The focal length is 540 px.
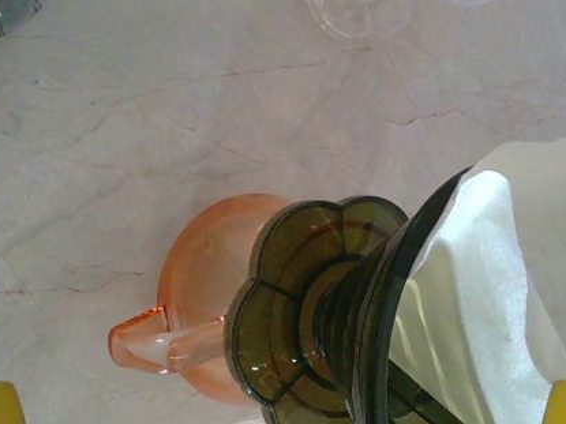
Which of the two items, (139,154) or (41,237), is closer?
(41,237)

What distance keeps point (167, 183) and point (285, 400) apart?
12.4 cm

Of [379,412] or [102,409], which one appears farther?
[102,409]

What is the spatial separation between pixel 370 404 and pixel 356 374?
0.011 meters

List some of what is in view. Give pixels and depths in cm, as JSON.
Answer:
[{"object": "orange cup", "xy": [198, 274], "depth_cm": 25.1}]

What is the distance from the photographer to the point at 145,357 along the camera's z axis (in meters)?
0.185

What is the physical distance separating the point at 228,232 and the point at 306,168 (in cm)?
6.7

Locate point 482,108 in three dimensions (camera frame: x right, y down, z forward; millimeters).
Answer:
(143, -75, 384)

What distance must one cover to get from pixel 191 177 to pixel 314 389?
0.125m

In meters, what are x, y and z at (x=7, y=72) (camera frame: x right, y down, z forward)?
(-0.118, -0.059, 0.226)

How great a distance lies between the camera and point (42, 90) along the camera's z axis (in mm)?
233

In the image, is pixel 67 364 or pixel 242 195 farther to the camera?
pixel 242 195

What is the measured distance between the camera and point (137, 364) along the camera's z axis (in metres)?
0.189

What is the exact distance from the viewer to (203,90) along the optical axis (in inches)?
10.73

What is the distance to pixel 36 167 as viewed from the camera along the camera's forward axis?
0.756 feet

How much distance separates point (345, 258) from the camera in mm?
199

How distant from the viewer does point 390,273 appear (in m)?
0.118

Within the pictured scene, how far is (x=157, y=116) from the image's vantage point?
10.21 inches
